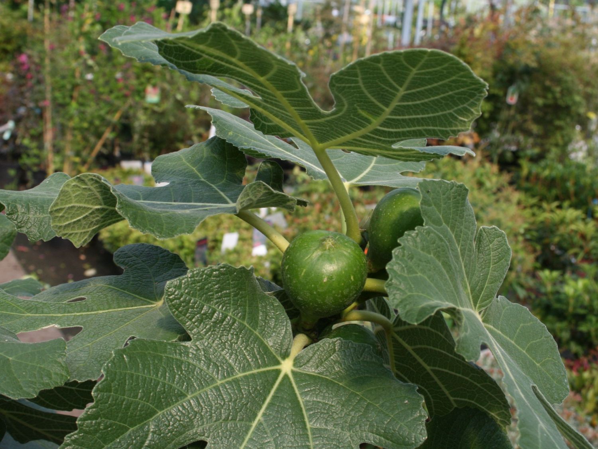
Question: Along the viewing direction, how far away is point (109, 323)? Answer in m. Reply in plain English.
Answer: Judging by eye, point (109, 323) is 0.474 m from the camera.

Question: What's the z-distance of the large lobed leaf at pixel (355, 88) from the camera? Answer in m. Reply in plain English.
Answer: The large lobed leaf at pixel (355, 88) is at a depth of 0.448 m.

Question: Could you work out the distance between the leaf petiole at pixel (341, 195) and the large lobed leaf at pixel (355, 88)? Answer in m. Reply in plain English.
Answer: Going straight from the leaf petiole at pixel (341, 195) to the large lobed leaf at pixel (355, 88) covers 0.059 m.

